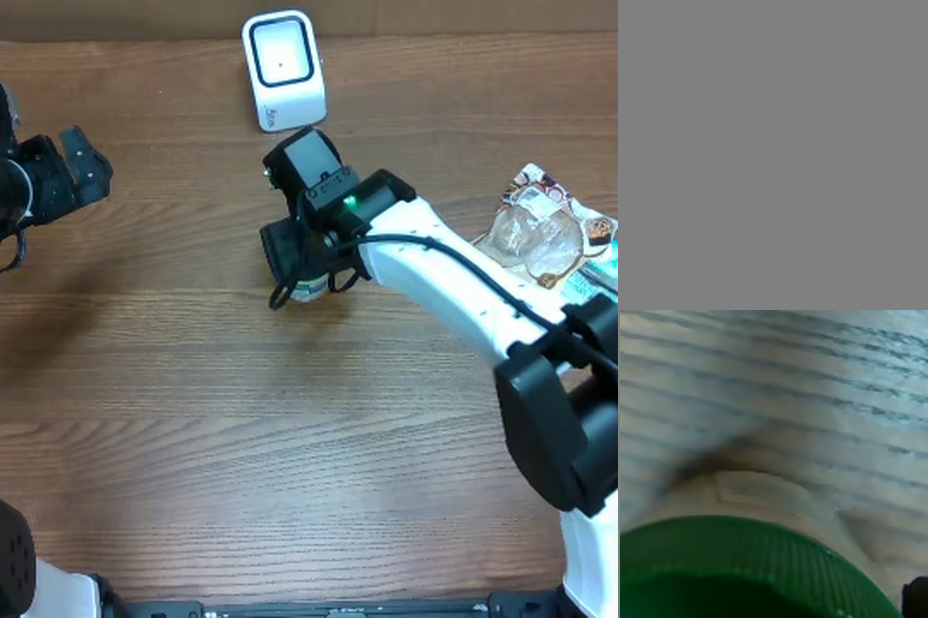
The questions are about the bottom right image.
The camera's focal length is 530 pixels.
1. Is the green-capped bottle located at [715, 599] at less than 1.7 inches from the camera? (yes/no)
No.
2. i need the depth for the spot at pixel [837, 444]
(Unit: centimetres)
Roughly 15.2 centimetres.
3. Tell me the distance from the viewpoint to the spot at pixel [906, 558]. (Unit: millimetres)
Roughly 156 millimetres.
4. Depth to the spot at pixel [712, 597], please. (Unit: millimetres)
Roughly 67 millimetres.
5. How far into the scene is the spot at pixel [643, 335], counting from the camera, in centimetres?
Roughly 14.9 centimetres.
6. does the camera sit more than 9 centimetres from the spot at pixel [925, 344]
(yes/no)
Yes.
